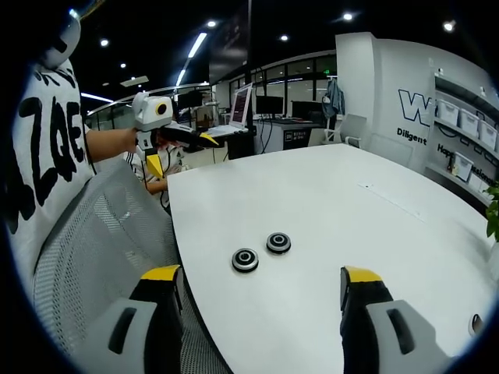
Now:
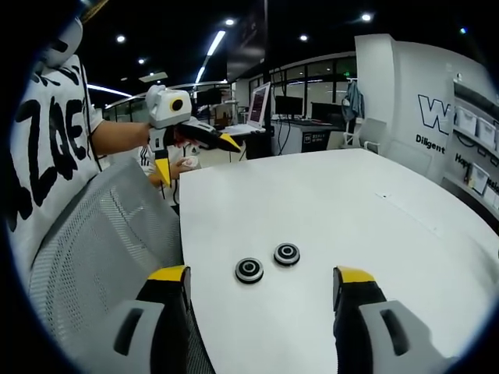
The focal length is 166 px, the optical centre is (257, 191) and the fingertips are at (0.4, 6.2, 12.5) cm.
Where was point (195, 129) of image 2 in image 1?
[177, 131]
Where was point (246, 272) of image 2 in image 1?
[242, 261]
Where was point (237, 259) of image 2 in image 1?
[233, 250]
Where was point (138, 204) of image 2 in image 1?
[131, 207]
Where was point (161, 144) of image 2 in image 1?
[150, 144]
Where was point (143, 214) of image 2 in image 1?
[136, 216]
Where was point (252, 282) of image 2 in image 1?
[248, 271]
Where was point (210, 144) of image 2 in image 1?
[192, 144]
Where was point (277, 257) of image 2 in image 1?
[270, 246]
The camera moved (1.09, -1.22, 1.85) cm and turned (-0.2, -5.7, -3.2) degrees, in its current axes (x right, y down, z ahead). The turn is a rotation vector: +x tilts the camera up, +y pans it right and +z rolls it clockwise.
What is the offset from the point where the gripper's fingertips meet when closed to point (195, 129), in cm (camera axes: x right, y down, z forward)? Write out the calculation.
Same point in image 1: (177, 131)
Lens distortion: too large to triangulate
Depth by eye ~ 27.8 cm
Right of the camera ~ -11.6 cm
Down from the camera ~ -11.6 cm
From the fingertips = (right, down, depth) - fingertips = (-11.6, -11.6, 27.8) - (0.4, 6.2, 12.5) = (-12.0, -17.8, 15.3) cm
Would closing now pinch that exact spot? no
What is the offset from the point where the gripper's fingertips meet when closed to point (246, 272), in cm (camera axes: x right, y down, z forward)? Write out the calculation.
Same point in image 1: (242, 261)
Lens distortion: too large to triangulate
Depth by eye ~ 22.2 cm
Right of the camera ~ -1.5 cm
Down from the camera ~ 11.8 cm
From the fingertips = (right, down, depth) - fingertips = (-1.5, 11.8, 22.2) - (0.4, 6.2, 12.5) = (-1.9, 5.6, 9.7) cm
Would closing now pinch that exact spot? no
